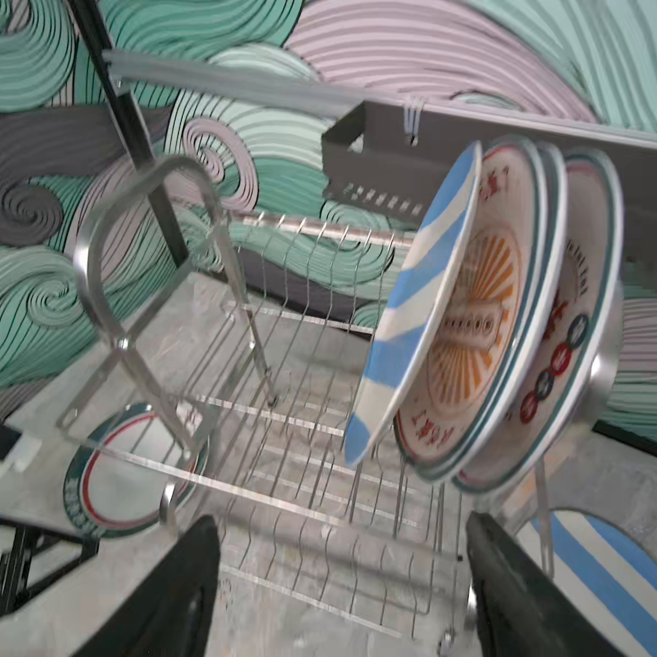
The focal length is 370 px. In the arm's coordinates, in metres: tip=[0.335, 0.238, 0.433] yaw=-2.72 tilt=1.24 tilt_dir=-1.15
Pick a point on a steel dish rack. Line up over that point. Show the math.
Steel dish rack: pixel (375, 580)
Going straight down, the gripper lands: below the picture
Gap right in the picture ≈ 0.045 m
Gap up in the picture ≈ 0.075 m
Picture right, in the arm's axes = (cos(yaw), sin(yaw)) = (cos(-2.72), sin(-2.72)) = (-0.912, -0.409)
Picture up, in the arm's axes = (-sin(yaw), cos(yaw)) = (0.409, -0.912)
Move = gap right · picture right + gap up · picture up = 0.045 · (-0.912, -0.409) + 0.075 · (0.409, -0.912) = (-0.010, -0.087) m
New position = tip + move = (0.335, 0.238) + (-0.010, -0.087) = (0.325, 0.151) m
Length of the move = √((-0.010)² + (-0.087)²) = 0.088 m
Lined up before moving (within 0.02 m)? 0.088 ≥ 0.02, so no
